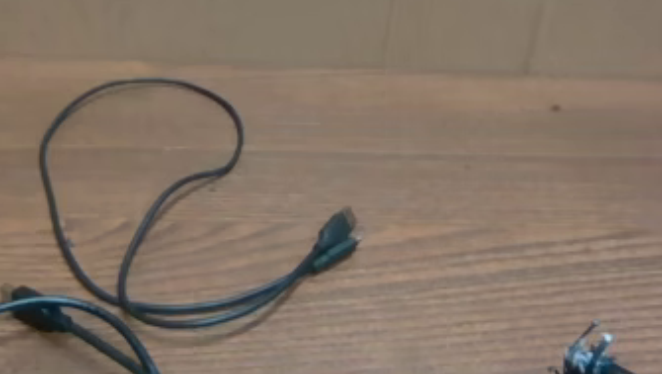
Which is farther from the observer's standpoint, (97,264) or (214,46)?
(214,46)

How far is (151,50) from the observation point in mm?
596

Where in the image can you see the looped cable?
(143, 86)

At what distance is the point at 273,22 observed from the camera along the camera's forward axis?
1.967ft

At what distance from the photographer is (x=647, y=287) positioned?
0.399 meters

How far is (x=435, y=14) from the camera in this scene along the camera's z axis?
61.9 centimetres

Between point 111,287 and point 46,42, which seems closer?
point 111,287

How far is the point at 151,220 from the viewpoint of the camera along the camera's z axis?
0.393 meters

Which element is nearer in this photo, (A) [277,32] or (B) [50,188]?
(B) [50,188]

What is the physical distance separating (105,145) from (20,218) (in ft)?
0.327

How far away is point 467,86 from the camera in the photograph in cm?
62.1

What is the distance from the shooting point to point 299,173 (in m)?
0.459

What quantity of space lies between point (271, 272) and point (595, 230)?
220mm

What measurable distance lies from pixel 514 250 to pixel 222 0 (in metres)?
0.343

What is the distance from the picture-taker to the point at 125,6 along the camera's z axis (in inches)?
22.46

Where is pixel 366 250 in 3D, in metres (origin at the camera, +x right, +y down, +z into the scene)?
(0.020, 0.038, 0.394)

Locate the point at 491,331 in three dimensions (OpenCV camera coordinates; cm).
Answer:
(8.2, 7.5, 35.2)

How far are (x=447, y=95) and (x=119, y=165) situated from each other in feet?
1.009
